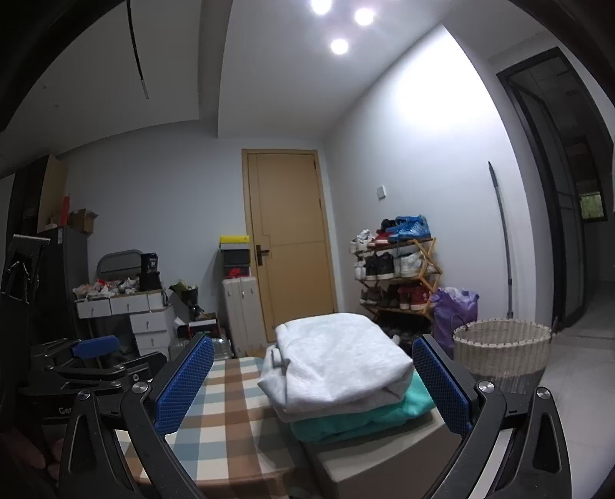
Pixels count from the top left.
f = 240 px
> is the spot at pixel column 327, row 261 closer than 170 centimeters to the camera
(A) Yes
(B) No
B
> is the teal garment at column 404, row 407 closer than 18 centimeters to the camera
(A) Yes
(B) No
B
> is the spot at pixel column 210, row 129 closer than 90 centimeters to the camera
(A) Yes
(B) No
B
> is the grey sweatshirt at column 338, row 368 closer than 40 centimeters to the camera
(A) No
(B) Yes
B
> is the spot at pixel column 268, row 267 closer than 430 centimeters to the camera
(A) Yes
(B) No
A
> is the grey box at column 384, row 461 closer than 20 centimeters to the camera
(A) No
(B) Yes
A
